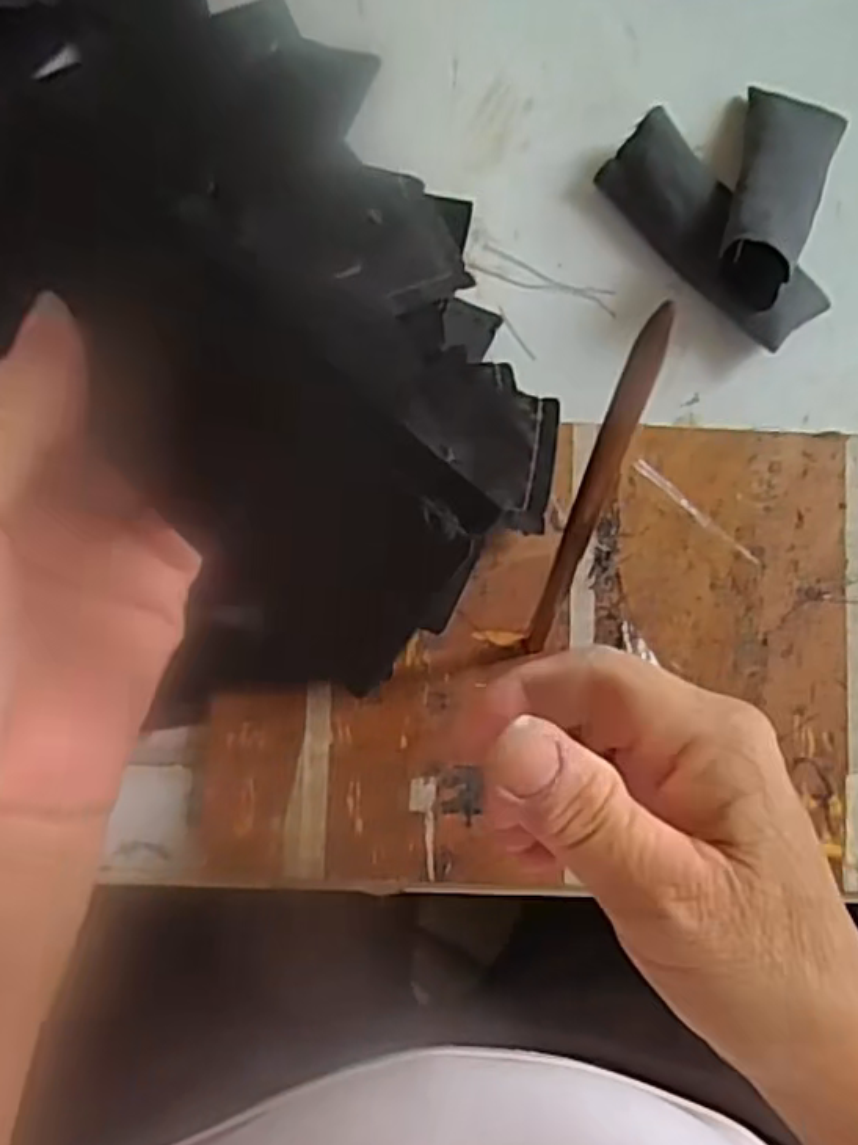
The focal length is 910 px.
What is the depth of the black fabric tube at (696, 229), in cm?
37.3
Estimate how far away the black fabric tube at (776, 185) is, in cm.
36.6
